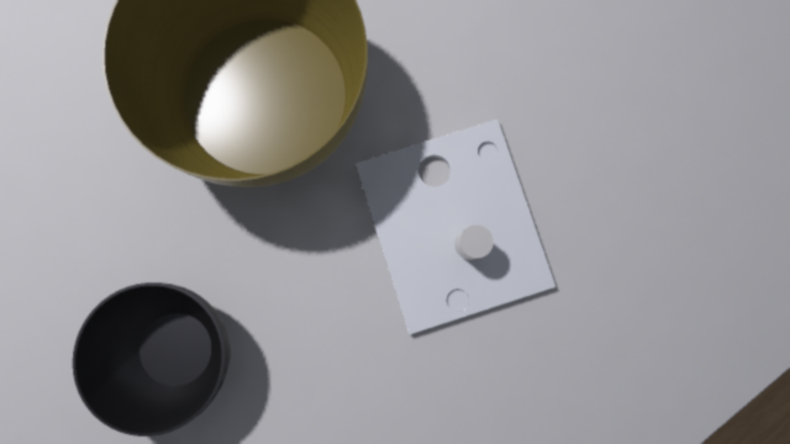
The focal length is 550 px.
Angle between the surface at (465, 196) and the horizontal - 0°
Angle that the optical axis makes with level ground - 84°
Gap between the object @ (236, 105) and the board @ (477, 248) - 2.8 centimetres
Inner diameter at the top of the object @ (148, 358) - 12.7 centimetres
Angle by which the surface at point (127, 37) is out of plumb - 4°
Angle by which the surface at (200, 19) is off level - 68°
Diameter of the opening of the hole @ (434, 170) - 3.3 centimetres
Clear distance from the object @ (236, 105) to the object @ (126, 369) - 9.8 centimetres
